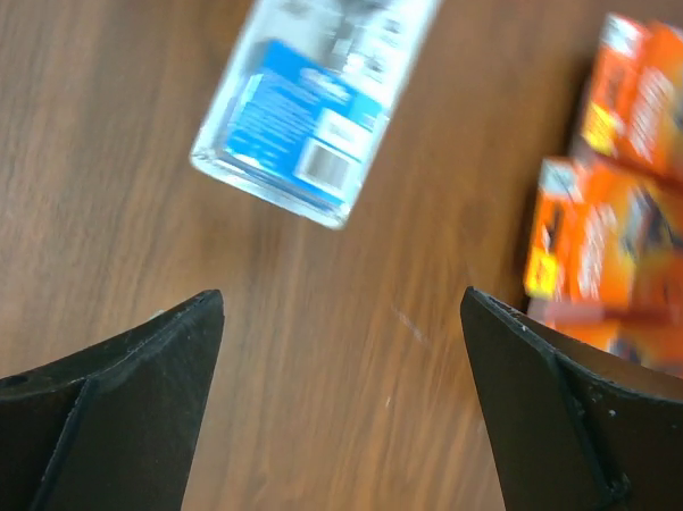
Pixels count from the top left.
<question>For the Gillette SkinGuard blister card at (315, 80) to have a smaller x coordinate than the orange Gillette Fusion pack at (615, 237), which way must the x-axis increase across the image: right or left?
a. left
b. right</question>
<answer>b</answer>
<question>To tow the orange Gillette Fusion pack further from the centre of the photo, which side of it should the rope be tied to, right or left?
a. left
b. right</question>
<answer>b</answer>
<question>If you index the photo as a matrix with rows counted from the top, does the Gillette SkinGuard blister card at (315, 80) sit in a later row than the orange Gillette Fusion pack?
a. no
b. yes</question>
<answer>a</answer>
